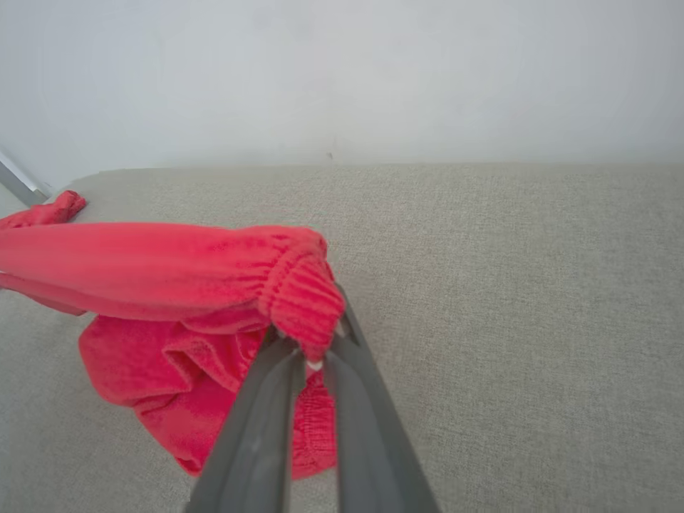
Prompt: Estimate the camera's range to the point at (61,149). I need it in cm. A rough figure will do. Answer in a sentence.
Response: Looking through the camera, the point at (61,149) is about 80 cm away.

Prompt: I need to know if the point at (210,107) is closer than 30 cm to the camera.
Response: No

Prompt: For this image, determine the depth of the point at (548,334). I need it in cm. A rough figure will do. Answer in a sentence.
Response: Measured from the camera, the point at (548,334) is 21 cm away.

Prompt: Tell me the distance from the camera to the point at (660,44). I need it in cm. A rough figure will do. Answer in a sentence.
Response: The camera is separated from the point at (660,44) by 34 cm.

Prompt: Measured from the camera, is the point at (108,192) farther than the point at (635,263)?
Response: Yes

